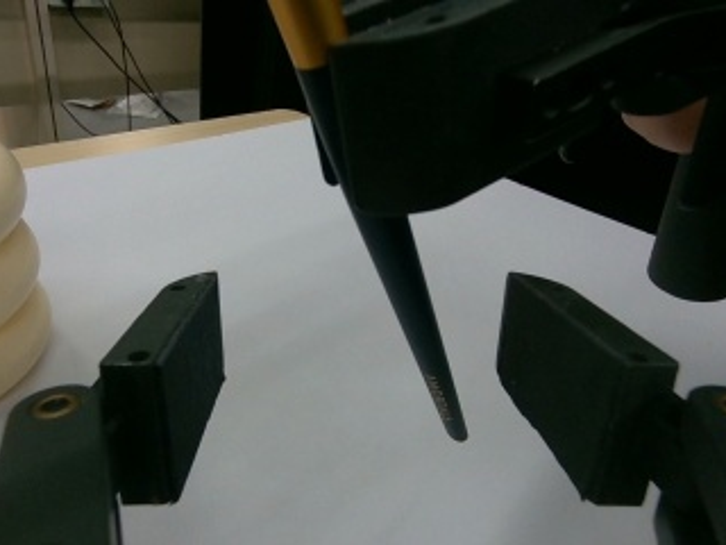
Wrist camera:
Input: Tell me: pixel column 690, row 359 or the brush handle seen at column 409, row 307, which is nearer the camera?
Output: brush handle seen at column 409, row 307
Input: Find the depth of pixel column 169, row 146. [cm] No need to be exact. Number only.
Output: 46
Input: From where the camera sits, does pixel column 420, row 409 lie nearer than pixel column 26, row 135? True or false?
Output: true
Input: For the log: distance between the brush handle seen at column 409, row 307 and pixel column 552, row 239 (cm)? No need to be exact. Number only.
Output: 37
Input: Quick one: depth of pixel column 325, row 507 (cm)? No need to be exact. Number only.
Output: 19
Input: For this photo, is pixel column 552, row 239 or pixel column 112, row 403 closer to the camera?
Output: pixel column 112, row 403
